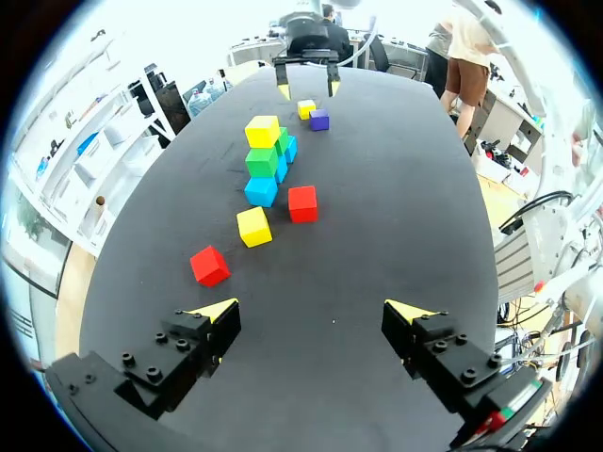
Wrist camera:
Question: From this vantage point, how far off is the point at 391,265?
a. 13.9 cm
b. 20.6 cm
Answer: b.

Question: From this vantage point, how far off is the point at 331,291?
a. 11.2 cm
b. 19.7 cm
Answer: b.

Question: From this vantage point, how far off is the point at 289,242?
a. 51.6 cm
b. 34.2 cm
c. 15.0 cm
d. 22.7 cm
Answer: d.

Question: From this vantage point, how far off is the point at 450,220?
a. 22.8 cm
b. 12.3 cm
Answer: a.

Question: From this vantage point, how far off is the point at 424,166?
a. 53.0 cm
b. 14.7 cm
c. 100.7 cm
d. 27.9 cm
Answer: d.

